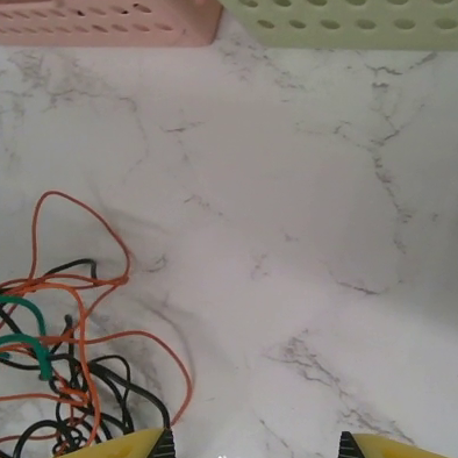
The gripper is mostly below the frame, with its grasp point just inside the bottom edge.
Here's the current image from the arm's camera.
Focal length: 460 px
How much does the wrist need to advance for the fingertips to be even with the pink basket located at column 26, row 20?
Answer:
Around 8.6 in to go.
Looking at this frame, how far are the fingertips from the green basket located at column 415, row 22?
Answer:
Approximately 6.1 in.
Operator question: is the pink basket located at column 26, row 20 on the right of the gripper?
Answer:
No
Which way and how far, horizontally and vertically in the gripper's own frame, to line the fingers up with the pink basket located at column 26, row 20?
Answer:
The gripper should go 5.0 in to the left and 3.6 in up.
